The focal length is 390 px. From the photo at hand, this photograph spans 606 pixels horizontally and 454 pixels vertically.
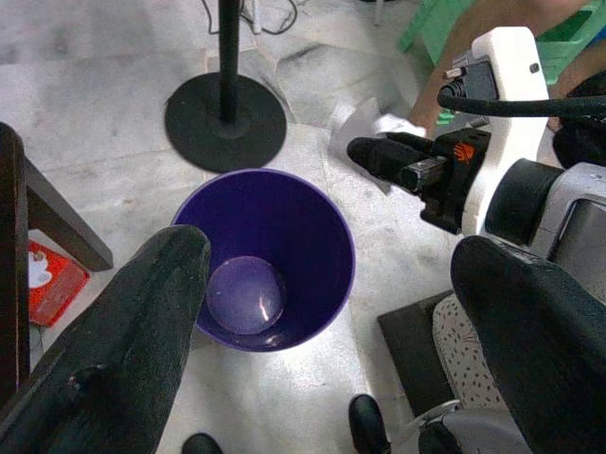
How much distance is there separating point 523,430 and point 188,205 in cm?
51.8

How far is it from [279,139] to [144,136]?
1.023ft

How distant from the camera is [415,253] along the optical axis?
93.8cm

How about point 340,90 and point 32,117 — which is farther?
point 340,90

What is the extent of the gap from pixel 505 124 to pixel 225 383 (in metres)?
0.708

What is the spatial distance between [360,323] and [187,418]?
0.390m

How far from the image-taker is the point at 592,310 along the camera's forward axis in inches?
2.59

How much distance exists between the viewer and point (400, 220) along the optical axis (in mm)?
958

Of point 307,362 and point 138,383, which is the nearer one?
point 138,383

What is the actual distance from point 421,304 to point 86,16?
1036 millimetres

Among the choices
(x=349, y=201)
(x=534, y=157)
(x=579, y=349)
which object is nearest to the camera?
(x=579, y=349)

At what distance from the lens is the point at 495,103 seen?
0.154 meters

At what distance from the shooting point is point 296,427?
74.5 cm

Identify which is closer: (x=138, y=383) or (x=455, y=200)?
(x=138, y=383)

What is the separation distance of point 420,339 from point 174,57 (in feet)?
2.873

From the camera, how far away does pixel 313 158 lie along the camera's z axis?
0.961m

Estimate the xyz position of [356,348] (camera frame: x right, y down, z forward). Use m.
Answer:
(0.108, 0.260, 0.823)

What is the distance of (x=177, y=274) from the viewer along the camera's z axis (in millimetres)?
78

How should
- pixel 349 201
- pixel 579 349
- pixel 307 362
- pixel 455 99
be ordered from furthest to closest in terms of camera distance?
pixel 349 201
pixel 307 362
pixel 455 99
pixel 579 349

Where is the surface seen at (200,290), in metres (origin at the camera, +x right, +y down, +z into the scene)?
(-0.026, 0.016, 0.096)

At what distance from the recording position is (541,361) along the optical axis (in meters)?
0.069

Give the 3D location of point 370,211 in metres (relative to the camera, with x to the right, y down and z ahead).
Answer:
(0.160, -0.038, 0.948)

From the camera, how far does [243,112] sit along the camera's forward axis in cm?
93.5
